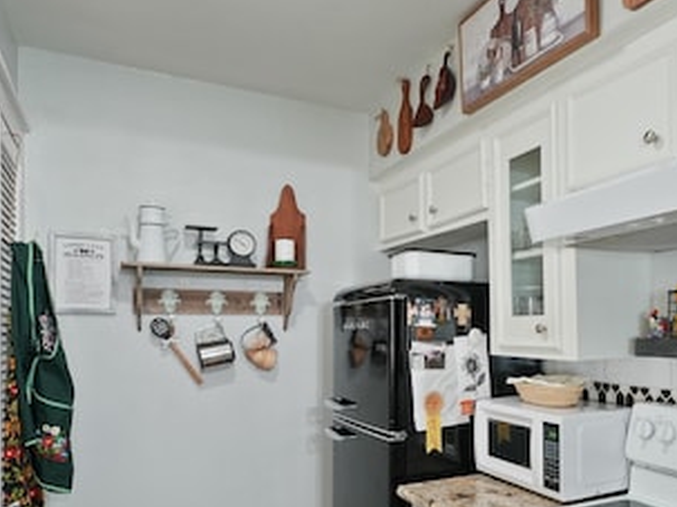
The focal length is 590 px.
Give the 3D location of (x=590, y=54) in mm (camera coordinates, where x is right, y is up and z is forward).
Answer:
(699, 539, 1611)

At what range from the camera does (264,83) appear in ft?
9.40

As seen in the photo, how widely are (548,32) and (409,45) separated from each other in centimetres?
79

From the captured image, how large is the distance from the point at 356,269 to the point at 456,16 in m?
1.29

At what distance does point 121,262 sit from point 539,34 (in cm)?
182

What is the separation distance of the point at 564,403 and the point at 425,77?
142cm

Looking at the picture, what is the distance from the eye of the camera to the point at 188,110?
286 centimetres

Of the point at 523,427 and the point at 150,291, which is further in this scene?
the point at 150,291

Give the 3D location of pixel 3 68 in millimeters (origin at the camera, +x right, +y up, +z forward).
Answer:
(-940, 515, 2006)

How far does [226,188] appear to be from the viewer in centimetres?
287

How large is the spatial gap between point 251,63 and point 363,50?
49 centimetres

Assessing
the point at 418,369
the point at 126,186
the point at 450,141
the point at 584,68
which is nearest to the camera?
the point at 584,68

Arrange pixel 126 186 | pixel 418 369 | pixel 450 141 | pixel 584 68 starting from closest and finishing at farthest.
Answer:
pixel 584 68
pixel 418 369
pixel 450 141
pixel 126 186

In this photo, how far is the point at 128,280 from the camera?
268cm

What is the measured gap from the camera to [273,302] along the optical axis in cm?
287

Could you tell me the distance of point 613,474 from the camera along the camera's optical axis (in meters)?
1.59

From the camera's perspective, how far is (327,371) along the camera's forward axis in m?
2.90

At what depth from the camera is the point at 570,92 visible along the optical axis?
168 centimetres

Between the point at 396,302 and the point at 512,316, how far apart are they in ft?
1.30

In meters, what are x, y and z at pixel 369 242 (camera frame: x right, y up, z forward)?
(0.17, 0.04, 2.94)

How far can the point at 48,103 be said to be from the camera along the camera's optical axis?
2.69 m

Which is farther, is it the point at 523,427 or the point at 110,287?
the point at 110,287
